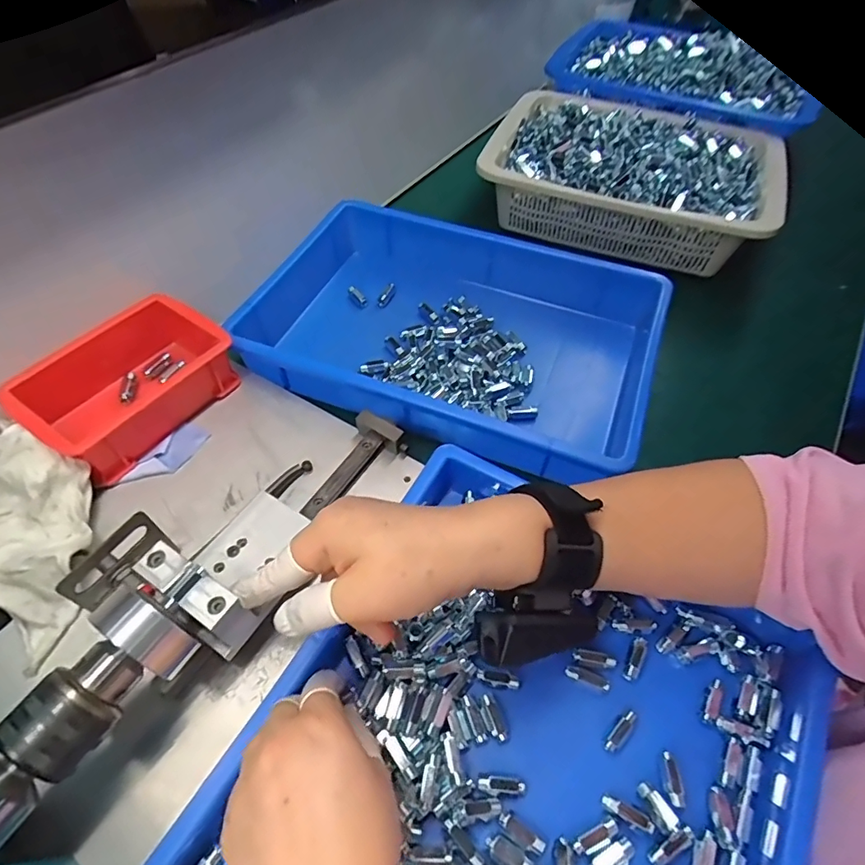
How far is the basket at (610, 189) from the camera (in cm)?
62.7
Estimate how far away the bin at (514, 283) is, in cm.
50.4
